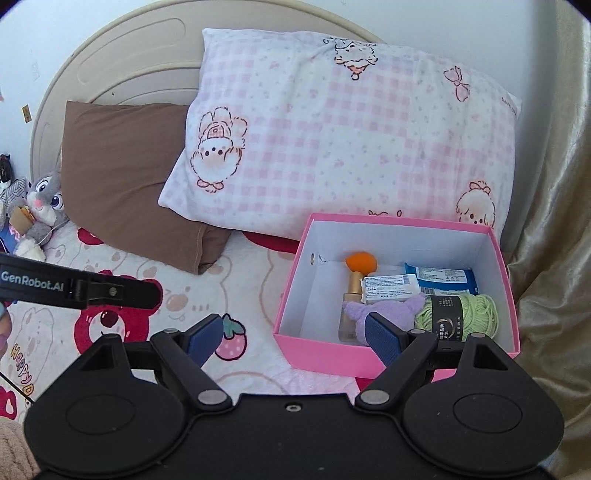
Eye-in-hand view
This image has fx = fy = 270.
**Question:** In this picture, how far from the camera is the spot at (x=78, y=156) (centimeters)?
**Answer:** 54.3 centimeters

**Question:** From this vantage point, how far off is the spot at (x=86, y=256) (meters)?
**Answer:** 0.593 meters

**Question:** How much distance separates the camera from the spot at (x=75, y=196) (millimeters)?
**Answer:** 590 millimeters

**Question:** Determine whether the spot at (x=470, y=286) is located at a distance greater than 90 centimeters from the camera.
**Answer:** no

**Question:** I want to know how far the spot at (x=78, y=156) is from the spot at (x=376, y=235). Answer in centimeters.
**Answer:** 75.9 centimeters

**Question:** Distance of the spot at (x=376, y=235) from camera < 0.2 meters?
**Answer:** no

